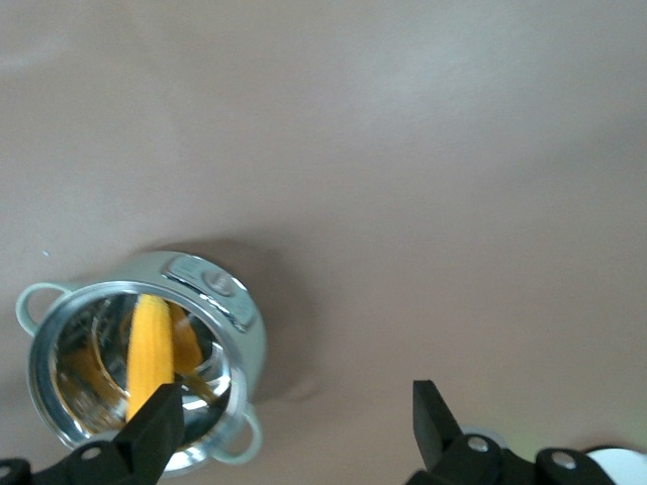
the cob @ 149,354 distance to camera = 45.9 centimeters
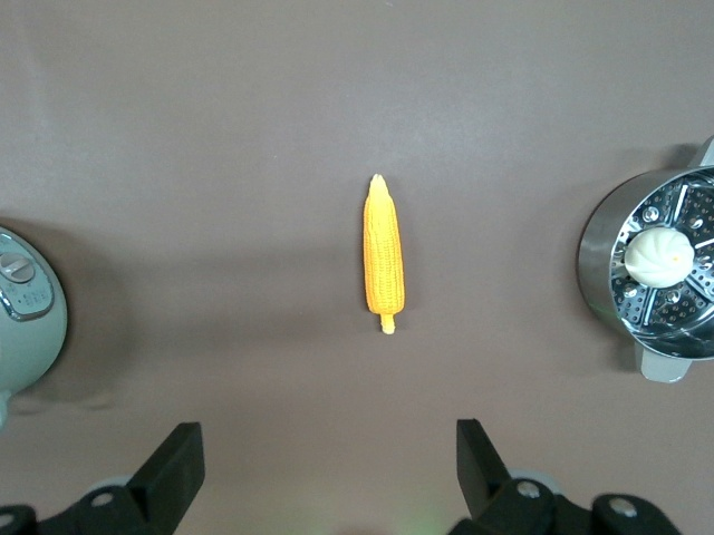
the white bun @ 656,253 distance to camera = 54.9 centimeters
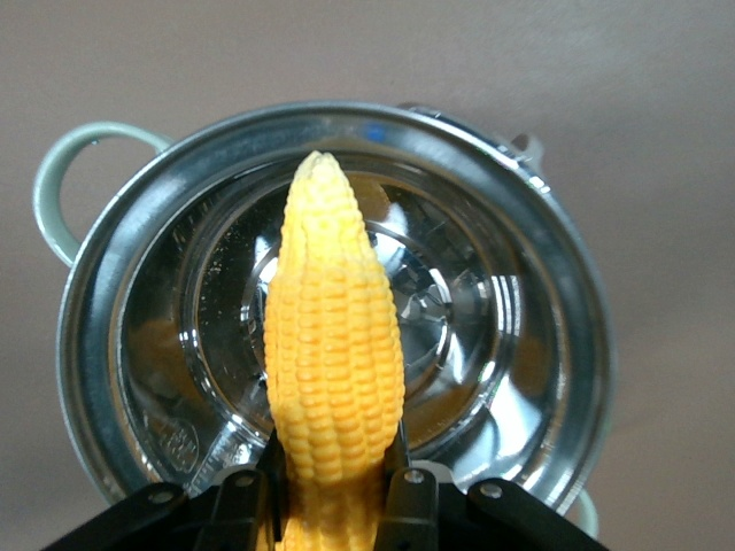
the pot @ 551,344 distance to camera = 20.0 centimeters
